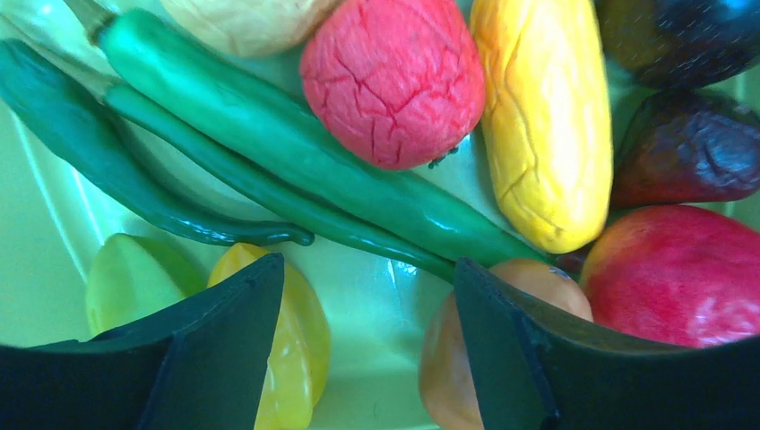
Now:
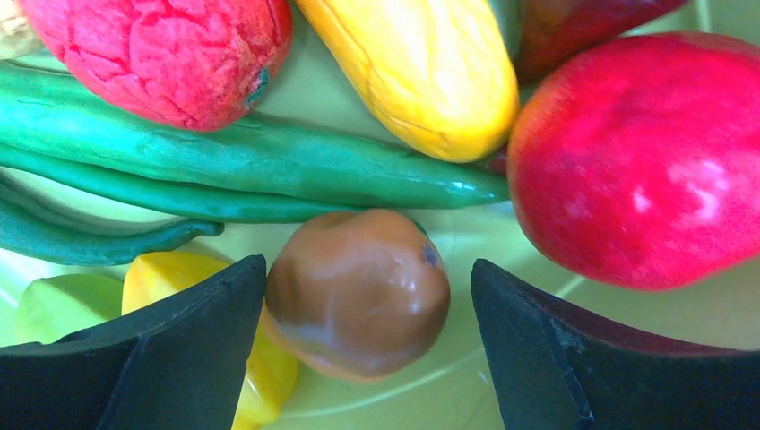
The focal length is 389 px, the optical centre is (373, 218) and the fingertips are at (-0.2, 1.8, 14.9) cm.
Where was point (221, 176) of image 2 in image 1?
[354, 200]
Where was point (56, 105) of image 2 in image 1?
[246, 99]
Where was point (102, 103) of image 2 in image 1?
[290, 112]
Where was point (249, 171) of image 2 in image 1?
[381, 204]
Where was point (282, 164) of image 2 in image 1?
[411, 208]
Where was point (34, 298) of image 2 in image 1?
[117, 249]
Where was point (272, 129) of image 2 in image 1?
[411, 179]
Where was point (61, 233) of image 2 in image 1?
[170, 199]
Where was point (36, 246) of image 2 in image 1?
[144, 204]
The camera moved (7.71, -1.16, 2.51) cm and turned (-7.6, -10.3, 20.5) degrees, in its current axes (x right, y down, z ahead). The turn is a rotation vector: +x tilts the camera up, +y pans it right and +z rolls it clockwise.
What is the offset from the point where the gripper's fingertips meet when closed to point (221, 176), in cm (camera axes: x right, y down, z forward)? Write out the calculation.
In image 1: (354, 200)
Lens distortion: small
With the camera's turn undone = (354, 200) rotated by (7.6, 10.3, -20.5) degrees = (409, 144)
Parallax in x = 409 - 221 = 188 px
Pixels from centre = 409 - 373 = 36 px
Depth = (focal length × move right - pixels from centre × move ahead) / parallax = (389 × 7.71 - 36 × 2.51) / 188 = (2999.19 - 90.36) / 188 = 2908.83 / 188 = 15.5 cm
Right of the camera = (x - centre x) × depth / focal length = (221 - 373) × 15.5 / 389 = -6.1 cm
Down from the camera = (y - centre y) × depth / focal length = (176 - 218) × 15.5 / 389 = -1.7 cm
From the fingertips = (right, down, depth) - fingertips = (-6.1, -1.7, 15.5) - (-0.2, 1.8, 14.9) = (-5.9, -3.5, 0.6) cm
Between the fingers? no
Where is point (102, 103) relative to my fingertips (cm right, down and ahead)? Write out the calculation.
In image 1: (290, 112)
Lens distortion: small
With the camera's turn undone = (290, 112) rotated by (7.6, 10.3, -20.5) degrees = (317, 84)
Parallax in x = 317 - 102 = 215 px
Pixels from centre = 317 - 373 = -56 px
Depth = (focal length × move right - pixels from centre × move ahead) / parallax = (389 × 7.71 - (-56) × 2.51) / 215 = (2999.19 - (-140.56)) / 215 = 3139.75 / 215 = 14.6 cm
Right of the camera ≈ -10.3 cm
Down from the camera ≈ -4.4 cm
From the fingertips = (right, down, depth) - fingertips = (-10.3, -4.4, 14.6) - (-0.2, 1.8, 14.9) = (-10.1, -6.2, -0.3) cm
Between the fingers? no
